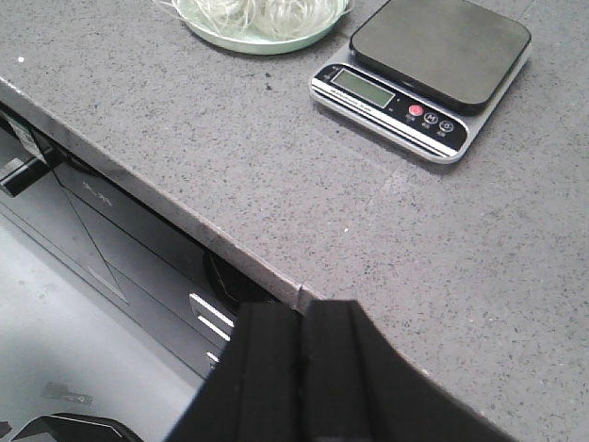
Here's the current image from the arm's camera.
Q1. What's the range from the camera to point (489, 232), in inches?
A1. Roughly 14.3 inches

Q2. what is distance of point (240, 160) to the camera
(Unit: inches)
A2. Roughly 15.0 inches

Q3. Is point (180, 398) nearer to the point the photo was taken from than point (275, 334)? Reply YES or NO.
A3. NO

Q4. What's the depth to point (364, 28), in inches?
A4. Roughly 17.0 inches

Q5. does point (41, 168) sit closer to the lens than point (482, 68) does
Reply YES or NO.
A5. NO

